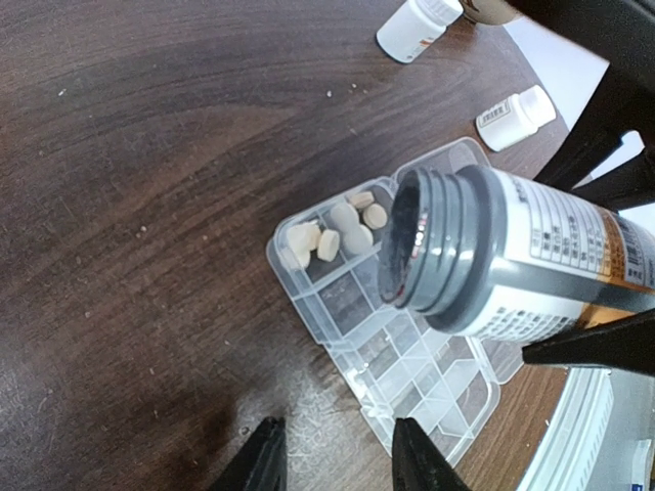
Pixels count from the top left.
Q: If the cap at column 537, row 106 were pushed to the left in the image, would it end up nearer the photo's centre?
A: yes
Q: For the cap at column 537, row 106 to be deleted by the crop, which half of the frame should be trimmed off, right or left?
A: right
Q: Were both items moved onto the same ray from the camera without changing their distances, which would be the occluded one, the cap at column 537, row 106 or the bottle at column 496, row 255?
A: the cap
